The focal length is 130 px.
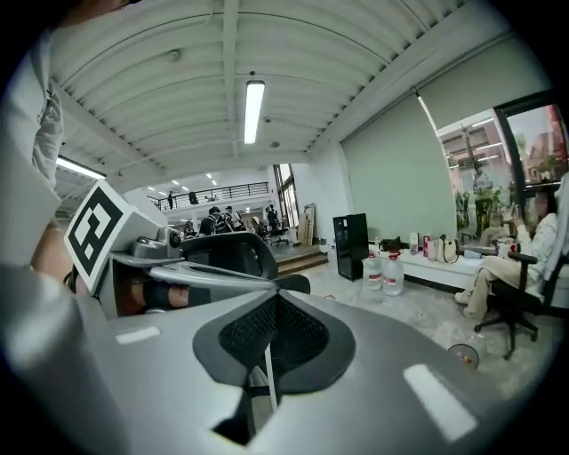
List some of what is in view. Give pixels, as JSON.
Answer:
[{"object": "narrow pale strip", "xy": [270, 379]}]

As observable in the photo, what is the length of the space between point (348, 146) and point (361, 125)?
481 millimetres

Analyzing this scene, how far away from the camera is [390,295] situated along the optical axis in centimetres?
131.8

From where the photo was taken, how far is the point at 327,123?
220.7 centimetres

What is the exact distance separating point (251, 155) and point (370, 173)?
8.550 ft

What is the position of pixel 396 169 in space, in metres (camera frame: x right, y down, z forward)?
(1.675, -0.806, 1.543)

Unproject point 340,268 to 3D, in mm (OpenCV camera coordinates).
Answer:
(1010, 788, 2175)

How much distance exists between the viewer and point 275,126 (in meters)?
2.188

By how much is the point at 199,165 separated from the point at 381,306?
4189mm

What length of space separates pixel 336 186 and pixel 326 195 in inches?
16.31

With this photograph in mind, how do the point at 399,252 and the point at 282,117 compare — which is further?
the point at 282,117

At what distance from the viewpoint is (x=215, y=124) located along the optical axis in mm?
1748

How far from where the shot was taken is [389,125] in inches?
55.25

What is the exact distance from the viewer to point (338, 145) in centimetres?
246.5

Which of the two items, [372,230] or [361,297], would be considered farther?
[372,230]

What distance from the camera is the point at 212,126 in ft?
5.785

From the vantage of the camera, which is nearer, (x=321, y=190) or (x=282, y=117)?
(x=282, y=117)

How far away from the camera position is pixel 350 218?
190.2 cm
